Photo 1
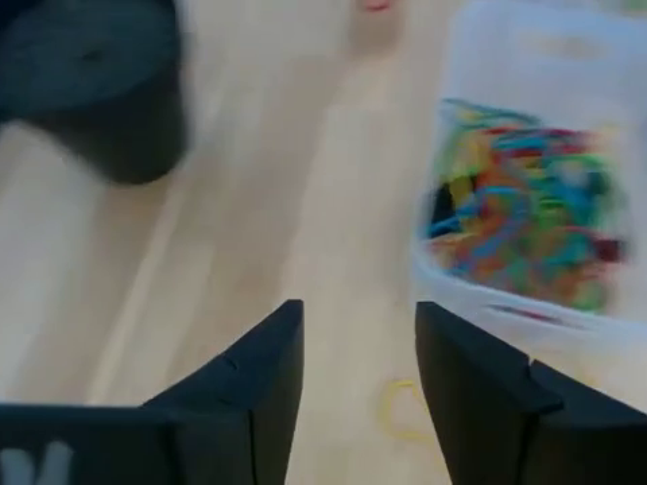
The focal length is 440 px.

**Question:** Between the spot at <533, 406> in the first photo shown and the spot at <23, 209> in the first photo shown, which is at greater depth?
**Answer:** Between the spot at <533, 406> in the first photo shown and the spot at <23, 209> in the first photo shown, the one lying at greater depth is the spot at <23, 209> in the first photo shown.

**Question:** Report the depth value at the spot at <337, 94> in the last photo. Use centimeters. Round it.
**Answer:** Measured from the camera, the spot at <337, 94> in the last photo is 35 cm away.

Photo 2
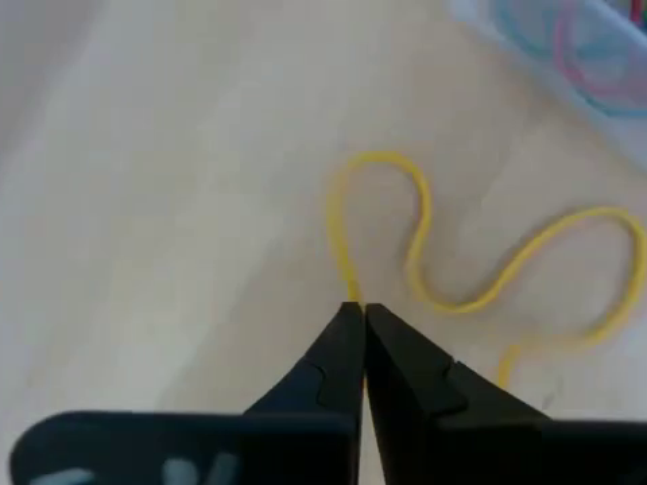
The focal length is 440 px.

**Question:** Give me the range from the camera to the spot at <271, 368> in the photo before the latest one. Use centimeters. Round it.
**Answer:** The z-distance from the camera to the spot at <271, 368> in the photo before the latest one is 7 cm.

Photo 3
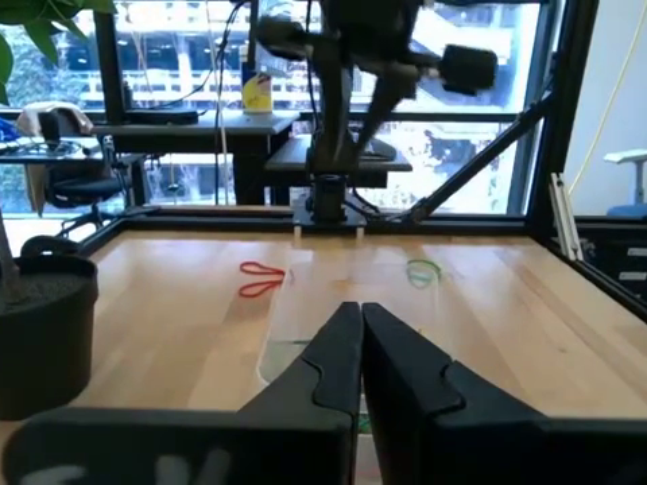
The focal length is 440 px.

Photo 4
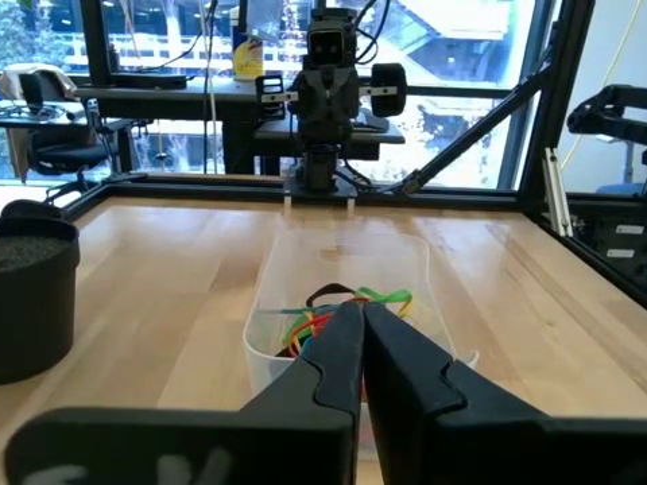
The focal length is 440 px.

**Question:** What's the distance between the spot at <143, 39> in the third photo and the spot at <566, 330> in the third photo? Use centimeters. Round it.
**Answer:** Between the spot at <143, 39> in the third photo and the spot at <566, 330> in the third photo, the distance is 302 cm.

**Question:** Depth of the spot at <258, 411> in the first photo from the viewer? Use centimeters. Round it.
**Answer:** The z-distance from the camera to the spot at <258, 411> in the first photo is 6 cm.

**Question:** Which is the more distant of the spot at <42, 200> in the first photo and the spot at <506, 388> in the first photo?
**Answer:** Of the spot at <42, 200> in the first photo and the spot at <506, 388> in the first photo, the one with the larger depth is the spot at <42, 200> in the first photo.

